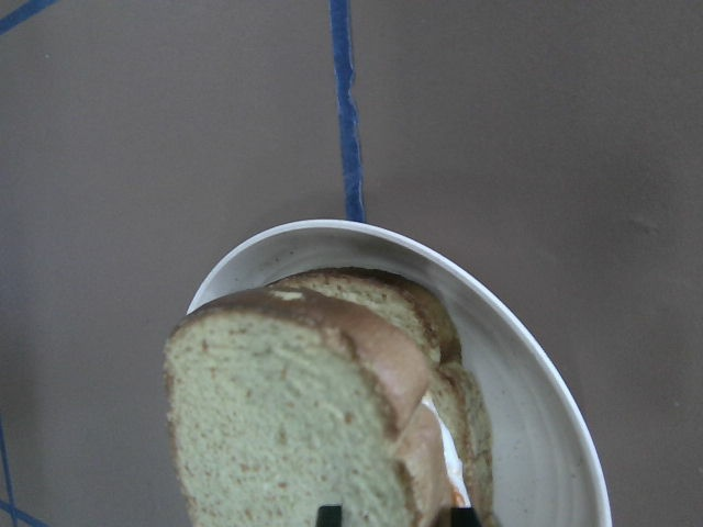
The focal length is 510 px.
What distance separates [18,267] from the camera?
15.67 inches

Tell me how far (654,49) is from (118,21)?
0.898 ft

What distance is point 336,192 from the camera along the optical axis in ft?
0.73

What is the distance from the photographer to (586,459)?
0.586 feet

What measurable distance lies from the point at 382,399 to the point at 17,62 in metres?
0.37

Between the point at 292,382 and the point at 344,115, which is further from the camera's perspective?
the point at 344,115

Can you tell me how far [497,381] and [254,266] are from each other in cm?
12.8

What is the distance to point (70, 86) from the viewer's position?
0.32 meters

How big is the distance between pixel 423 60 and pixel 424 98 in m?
0.01

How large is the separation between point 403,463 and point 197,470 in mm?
93

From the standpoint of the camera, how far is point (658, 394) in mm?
166

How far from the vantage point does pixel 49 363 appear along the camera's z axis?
392mm

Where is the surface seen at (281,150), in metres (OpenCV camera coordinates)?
(-0.033, -0.052, 0.237)

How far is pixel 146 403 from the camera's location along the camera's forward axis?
32.7 cm

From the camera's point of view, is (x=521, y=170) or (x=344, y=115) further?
(x=344, y=115)

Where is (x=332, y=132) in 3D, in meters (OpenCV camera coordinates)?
(-0.008, -0.056, 0.220)

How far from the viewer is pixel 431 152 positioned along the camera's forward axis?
19.7 cm

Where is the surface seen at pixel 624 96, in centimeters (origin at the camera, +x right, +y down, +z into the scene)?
(8.6, -5.2, 16.0)

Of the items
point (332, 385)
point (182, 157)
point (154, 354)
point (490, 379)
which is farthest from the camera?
point (154, 354)

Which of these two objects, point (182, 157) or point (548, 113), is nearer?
point (548, 113)

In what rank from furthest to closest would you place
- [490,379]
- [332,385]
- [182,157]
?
1. [182,157]
2. [490,379]
3. [332,385]

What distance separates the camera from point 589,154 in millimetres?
168

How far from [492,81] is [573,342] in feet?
0.32
